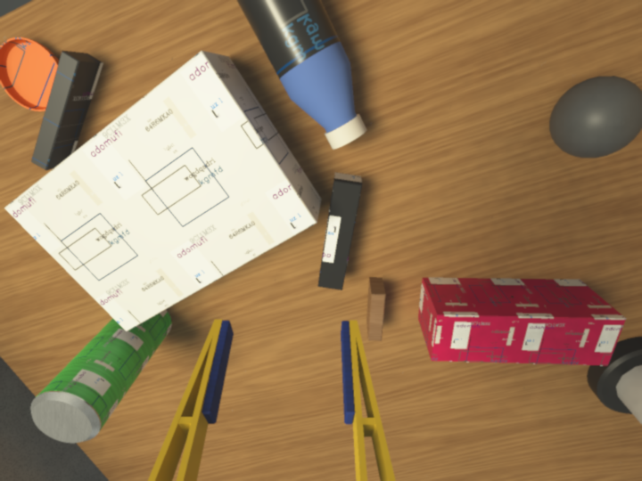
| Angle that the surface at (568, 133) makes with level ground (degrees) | 64 deg |
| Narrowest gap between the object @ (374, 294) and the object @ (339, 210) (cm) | 2.6 cm |
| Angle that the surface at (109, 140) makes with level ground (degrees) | 0 deg |
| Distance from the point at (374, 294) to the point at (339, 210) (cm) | 8.6 cm |
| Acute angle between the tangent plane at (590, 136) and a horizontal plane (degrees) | 37 deg |
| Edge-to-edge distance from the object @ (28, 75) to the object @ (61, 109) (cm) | 0.4 cm |
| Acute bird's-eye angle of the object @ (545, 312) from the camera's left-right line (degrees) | 1 deg |
